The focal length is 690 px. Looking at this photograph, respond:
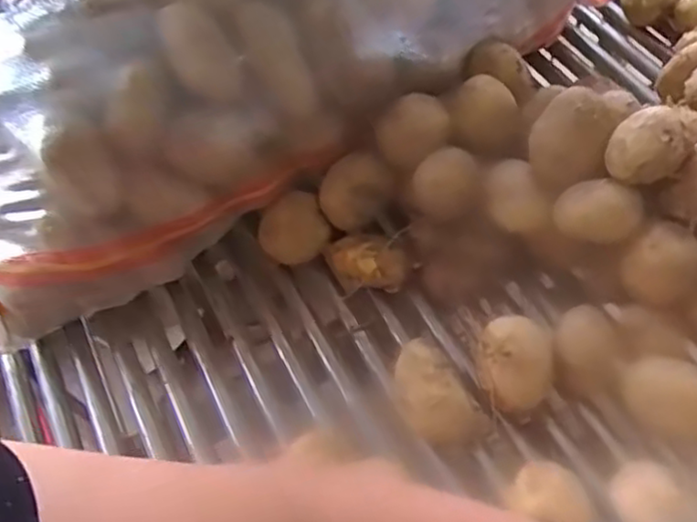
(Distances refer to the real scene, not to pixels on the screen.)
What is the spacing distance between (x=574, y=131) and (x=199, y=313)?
37.3 cm

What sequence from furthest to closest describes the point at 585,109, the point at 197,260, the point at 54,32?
the point at 197,260 > the point at 54,32 > the point at 585,109

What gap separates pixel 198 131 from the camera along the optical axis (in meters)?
0.57

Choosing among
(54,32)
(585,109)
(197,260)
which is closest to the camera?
(585,109)

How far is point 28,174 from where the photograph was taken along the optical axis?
1.884 feet

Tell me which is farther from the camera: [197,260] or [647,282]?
[197,260]

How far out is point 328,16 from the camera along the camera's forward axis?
583 mm

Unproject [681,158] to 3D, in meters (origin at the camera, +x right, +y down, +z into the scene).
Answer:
(0.249, -0.077, 0.496)

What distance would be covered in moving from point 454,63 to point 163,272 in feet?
1.03

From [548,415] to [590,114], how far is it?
238mm

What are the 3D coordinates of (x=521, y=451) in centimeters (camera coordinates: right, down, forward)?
(13.4, 14.7, 52.6)

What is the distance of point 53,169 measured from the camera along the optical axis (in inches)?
22.30

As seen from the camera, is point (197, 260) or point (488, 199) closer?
point (488, 199)

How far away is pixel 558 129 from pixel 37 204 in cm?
41.3

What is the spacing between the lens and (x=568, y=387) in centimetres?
53.6

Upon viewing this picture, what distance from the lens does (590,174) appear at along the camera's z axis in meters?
0.54

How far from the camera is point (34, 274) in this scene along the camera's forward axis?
587mm

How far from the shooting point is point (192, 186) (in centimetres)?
58.7

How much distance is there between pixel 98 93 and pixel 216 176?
106 mm

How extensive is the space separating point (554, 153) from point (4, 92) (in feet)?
1.44

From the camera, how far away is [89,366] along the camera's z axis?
666 millimetres

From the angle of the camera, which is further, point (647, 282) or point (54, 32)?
point (54, 32)

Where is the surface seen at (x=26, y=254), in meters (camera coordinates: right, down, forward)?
(-0.256, -0.005, 0.590)
